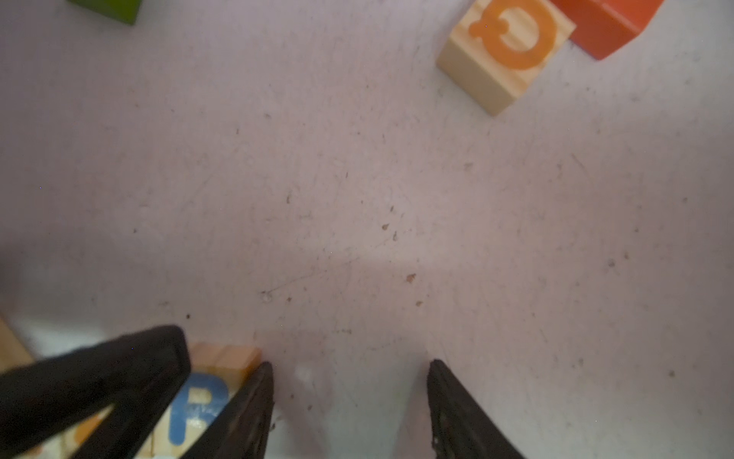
<question>What distance is the block at (508,35) from the camera at? I need it in cm. Say it as you would aloud.</question>
<answer>eight centimetres</answer>
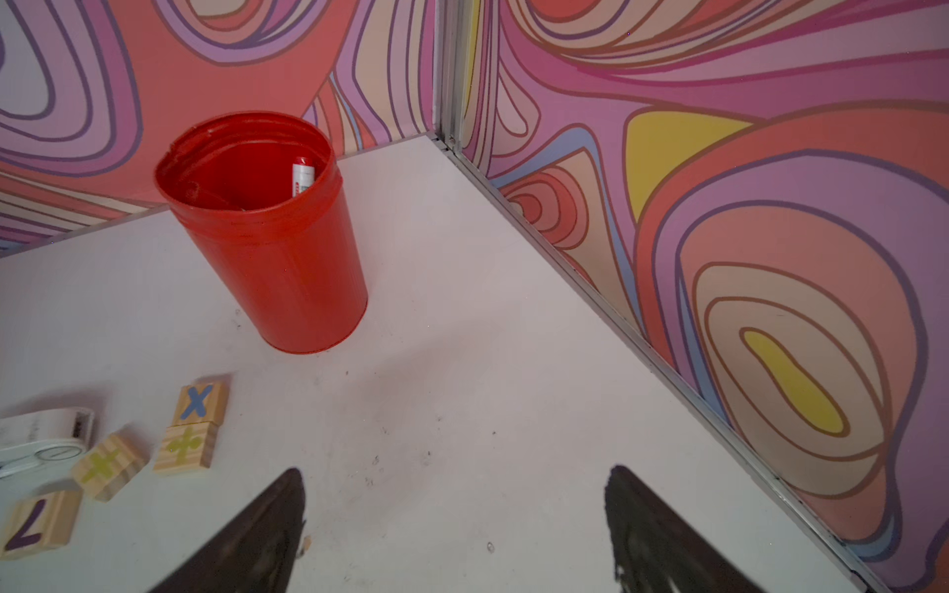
<question>What distance is the red cup from the camera at? I need it in cm. Say it as you would aloud.</question>
<answer>twenty centimetres</answer>
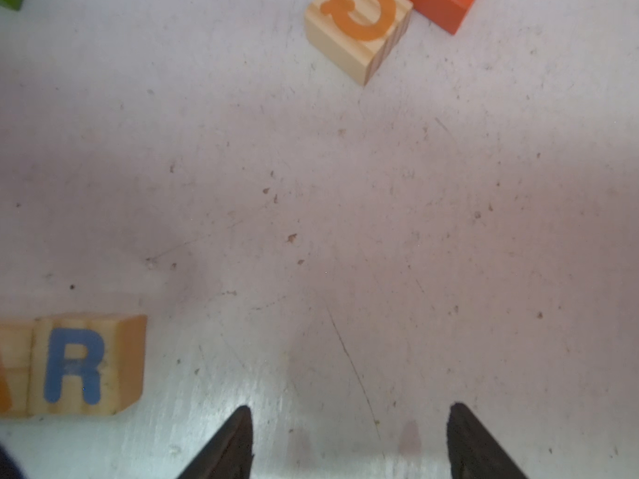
<question>What distance is the block at (88,350) from the camera at? I need it in cm. Say it as you would aloud.</question>
<answer>eleven centimetres</answer>
